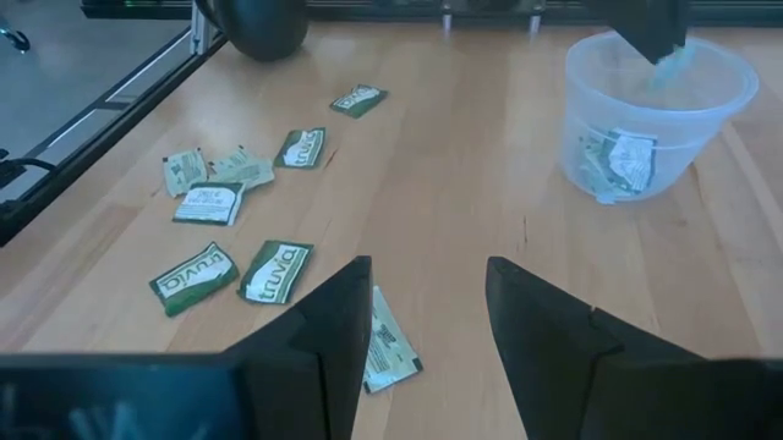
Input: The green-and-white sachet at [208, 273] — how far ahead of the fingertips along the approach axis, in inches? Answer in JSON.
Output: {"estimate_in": 5.7}
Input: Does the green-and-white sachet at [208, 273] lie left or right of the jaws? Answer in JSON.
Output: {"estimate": "left"}
